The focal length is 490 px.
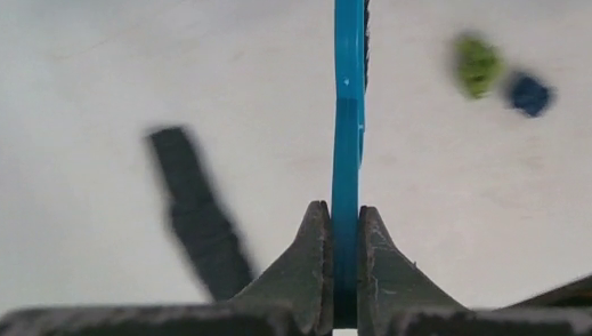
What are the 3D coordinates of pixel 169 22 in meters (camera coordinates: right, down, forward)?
(-0.091, -0.106, 0.366)

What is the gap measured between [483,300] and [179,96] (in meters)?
0.285

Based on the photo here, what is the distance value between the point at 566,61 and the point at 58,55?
0.377 m

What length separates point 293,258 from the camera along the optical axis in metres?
0.100

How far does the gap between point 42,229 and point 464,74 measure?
34.1cm

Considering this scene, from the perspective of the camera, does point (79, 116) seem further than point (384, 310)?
Yes

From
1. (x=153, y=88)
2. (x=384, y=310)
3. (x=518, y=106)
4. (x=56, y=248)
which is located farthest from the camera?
(x=56, y=248)

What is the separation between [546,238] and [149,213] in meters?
0.311

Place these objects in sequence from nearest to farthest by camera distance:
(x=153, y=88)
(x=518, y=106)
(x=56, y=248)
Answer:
(x=518, y=106) → (x=153, y=88) → (x=56, y=248)

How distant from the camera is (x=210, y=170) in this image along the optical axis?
38.1 centimetres

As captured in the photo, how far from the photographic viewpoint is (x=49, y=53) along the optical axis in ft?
1.236

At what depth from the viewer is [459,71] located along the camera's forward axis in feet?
1.164

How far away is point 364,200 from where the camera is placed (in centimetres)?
37.7

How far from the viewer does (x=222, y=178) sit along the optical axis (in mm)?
382

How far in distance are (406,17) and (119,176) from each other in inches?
9.68

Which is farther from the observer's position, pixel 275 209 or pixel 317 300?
pixel 275 209

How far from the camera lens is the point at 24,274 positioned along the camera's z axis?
0.406 m

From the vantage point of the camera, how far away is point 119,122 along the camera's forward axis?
38.1 centimetres

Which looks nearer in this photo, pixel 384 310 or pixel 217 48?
pixel 384 310

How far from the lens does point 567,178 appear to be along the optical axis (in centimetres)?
36.2

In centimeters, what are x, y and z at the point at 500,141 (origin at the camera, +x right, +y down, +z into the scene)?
(15.7, -2.1, 36.1)

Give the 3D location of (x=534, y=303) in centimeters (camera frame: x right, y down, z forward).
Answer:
(19.5, 11.1, 38.1)

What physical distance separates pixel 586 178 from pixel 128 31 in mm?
365
